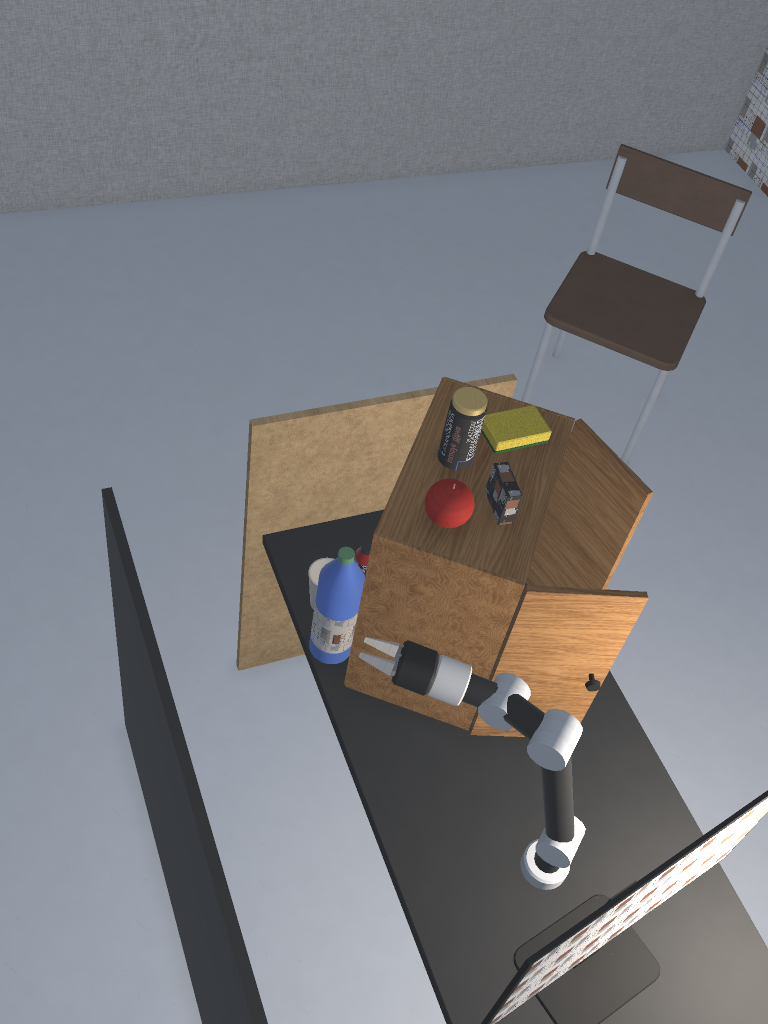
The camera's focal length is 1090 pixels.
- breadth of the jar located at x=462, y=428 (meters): 0.06
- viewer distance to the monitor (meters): 1.89
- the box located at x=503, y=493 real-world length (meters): 0.10
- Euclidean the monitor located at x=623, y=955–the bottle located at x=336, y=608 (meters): 0.79
